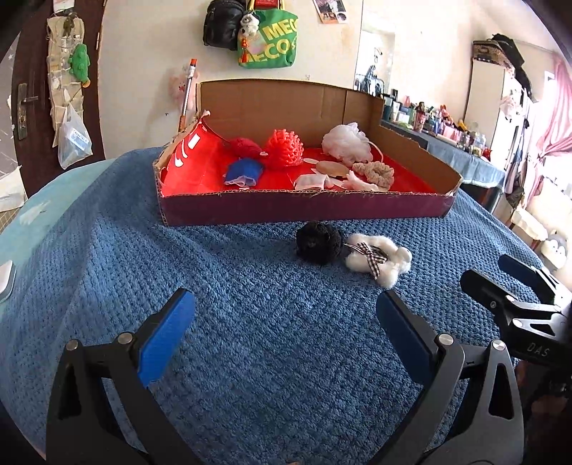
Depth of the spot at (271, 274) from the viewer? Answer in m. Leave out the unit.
0.161
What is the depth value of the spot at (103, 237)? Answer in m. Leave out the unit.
0.162
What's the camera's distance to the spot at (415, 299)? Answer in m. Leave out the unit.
0.146
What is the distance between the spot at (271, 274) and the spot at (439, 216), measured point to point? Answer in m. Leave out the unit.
0.252
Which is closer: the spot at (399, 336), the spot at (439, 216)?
spot at (399, 336)
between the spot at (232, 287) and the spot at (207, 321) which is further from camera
spot at (232, 287)
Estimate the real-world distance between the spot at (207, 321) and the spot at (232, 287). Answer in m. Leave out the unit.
0.032
